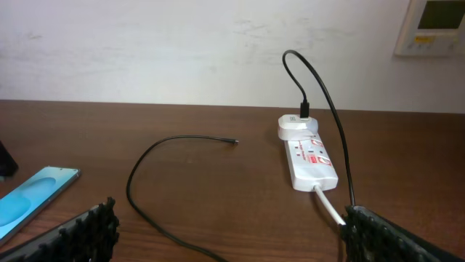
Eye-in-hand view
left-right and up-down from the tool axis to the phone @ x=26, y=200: 0.282 m left, 0.150 m down
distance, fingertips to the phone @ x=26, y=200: 0.366 m
